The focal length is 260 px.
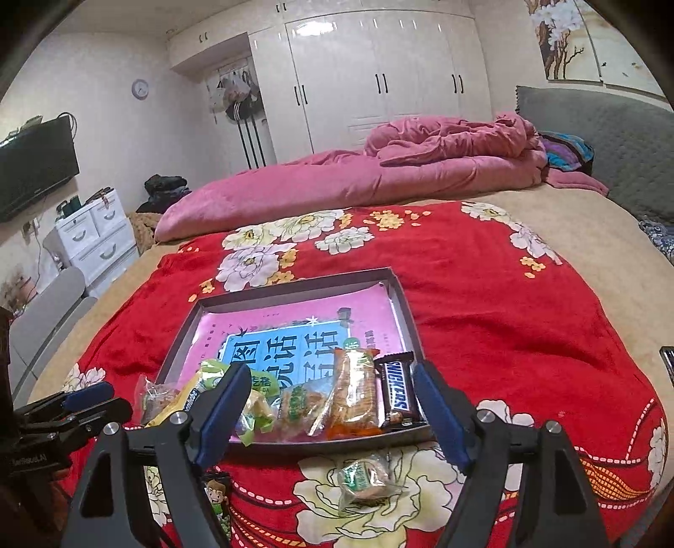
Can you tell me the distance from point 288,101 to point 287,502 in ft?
9.314

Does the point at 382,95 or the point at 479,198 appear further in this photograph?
the point at 382,95

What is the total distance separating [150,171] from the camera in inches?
68.54

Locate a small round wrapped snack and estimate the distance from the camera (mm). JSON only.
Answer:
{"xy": [364, 478], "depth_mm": 157}

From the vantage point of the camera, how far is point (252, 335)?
332 millimetres

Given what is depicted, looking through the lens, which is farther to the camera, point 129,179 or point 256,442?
point 129,179

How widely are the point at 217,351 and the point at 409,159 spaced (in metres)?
0.680

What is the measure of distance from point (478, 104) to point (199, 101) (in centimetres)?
331.2

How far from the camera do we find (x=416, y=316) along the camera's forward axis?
302 mm

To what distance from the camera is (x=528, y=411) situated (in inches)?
6.50

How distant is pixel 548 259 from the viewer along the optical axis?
308 millimetres

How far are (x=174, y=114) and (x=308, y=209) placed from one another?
2741 mm

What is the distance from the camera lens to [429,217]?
1.598 ft

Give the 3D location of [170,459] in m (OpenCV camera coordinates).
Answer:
(-0.047, 0.047, 0.052)

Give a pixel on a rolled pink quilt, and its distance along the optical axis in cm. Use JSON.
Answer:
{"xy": [379, 181], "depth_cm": 64.2}

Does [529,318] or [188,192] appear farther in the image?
[188,192]

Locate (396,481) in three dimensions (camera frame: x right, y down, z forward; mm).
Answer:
(50, 149, 163)

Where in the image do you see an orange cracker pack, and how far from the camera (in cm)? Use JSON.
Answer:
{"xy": [352, 394], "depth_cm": 21.5}

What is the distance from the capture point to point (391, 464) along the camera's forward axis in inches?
6.95

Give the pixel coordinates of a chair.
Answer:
[46,312]

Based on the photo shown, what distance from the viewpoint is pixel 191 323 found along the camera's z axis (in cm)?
34.6
